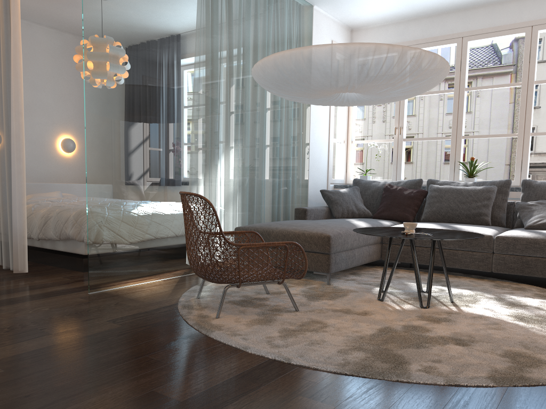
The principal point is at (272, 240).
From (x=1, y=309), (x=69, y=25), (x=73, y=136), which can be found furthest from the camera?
(x=73, y=136)

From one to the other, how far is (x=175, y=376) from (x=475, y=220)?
3.58 metres

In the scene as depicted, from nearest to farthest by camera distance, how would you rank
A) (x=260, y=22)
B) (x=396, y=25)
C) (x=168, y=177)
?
1. (x=168, y=177)
2. (x=260, y=22)
3. (x=396, y=25)

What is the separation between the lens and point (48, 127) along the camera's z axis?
6278mm

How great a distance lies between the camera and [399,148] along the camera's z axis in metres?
5.79

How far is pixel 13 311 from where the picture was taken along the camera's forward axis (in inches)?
109

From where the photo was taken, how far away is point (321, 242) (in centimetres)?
364

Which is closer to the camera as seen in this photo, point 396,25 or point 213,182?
point 213,182

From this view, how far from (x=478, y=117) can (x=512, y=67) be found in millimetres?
6262

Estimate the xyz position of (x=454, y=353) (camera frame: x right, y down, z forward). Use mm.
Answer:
(830, 522, 2156)

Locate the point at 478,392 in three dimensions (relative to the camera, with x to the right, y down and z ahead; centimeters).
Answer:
(77, 57, 177)

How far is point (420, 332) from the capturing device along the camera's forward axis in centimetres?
248

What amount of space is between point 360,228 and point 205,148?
155 centimetres

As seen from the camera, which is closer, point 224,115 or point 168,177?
point 168,177

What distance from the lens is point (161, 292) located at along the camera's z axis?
3327 millimetres

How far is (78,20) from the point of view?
232 inches

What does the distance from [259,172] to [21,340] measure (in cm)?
291

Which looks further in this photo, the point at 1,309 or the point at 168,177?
the point at 168,177

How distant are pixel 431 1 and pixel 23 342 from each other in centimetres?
509

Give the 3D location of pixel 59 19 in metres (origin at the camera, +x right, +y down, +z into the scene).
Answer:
(-2.66, -2.75, 5.89)

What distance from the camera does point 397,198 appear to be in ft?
16.4

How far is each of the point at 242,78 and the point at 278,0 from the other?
103 cm

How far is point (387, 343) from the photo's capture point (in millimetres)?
2306
